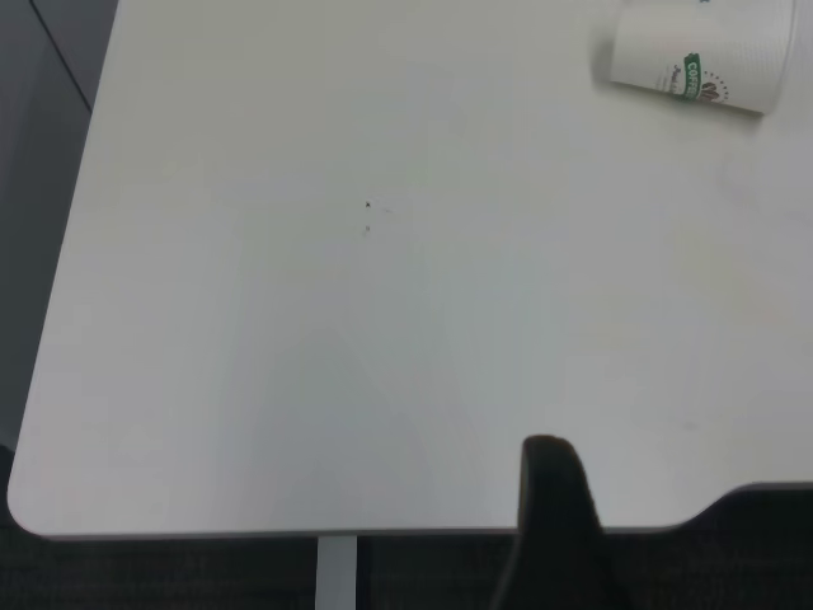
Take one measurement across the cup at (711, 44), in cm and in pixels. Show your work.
Physical size ≈ 11.4 cm
Edges: (618, 28), (785, 58)
Size in the image = √((785 - 618)² + (58 - 28)²) = 170 px
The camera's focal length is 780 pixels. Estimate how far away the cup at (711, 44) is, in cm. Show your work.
Depth = focal length × physical size / size in the image = 780 × 11.4 / 170 = 52.3 cm
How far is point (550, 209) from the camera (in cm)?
55.6
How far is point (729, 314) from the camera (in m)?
0.517
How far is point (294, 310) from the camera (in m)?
0.525
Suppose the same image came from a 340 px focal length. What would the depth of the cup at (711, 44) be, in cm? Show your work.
Depth = focal length × physical size / size in the image = 340 × 11.4 / 170 = 22.8 cm
